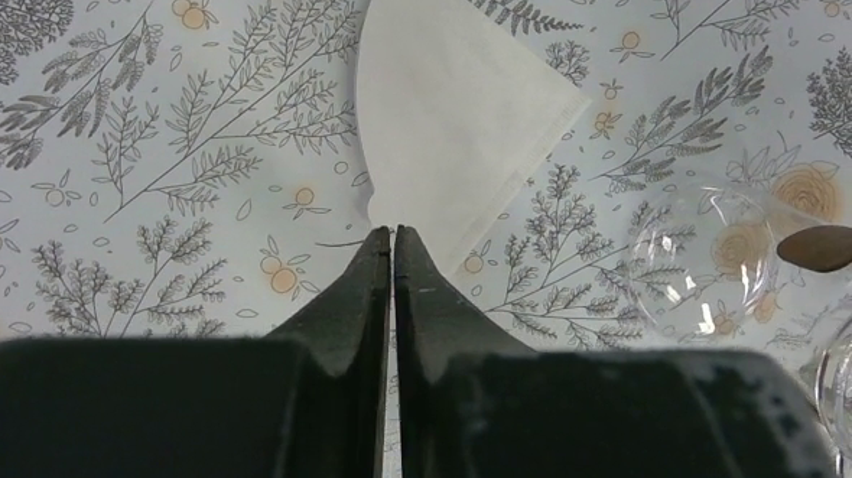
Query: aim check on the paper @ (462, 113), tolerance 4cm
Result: No
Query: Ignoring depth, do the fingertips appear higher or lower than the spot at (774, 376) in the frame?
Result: Higher
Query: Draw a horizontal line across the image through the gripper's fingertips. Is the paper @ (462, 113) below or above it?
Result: Above
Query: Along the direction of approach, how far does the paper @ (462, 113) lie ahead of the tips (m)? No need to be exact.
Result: 0.12m
